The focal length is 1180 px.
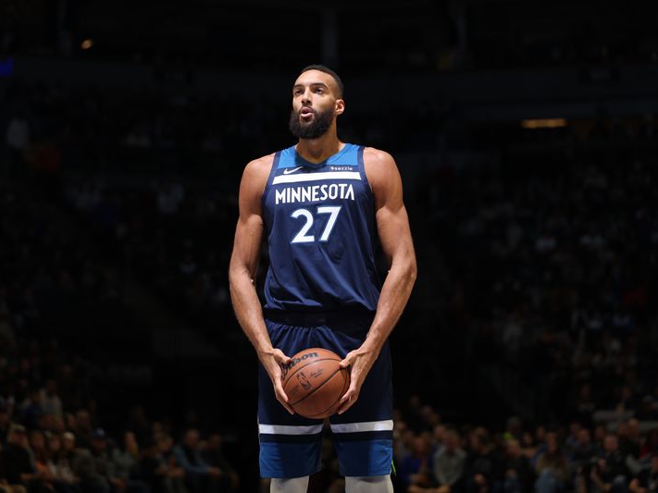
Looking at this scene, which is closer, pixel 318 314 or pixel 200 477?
pixel 318 314

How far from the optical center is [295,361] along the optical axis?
5.49 m

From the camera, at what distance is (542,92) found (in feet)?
107

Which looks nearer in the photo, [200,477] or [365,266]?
[365,266]

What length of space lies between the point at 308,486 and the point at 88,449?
10.6 metres

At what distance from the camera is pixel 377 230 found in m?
5.95

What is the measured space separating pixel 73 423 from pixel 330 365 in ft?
39.7

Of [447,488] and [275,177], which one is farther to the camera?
[447,488]

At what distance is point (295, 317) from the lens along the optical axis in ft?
19.0

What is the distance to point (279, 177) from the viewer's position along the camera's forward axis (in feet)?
19.5

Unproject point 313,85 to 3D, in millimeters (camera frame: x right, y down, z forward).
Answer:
(-78, -800, 5871)

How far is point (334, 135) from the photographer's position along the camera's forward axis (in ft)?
19.6

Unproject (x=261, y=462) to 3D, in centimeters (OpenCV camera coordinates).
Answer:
(-33, 106, 579)

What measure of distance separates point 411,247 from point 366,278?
0.28m

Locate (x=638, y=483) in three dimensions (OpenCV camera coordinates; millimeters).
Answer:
(3948, 3026, 15106)

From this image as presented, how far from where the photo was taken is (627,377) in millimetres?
20042

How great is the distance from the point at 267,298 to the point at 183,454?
12.5 m

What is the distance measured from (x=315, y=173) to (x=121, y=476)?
11.9 m

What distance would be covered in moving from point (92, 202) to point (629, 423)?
47.5 ft

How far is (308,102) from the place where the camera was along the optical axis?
19.2ft

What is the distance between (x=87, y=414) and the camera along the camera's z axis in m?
17.3
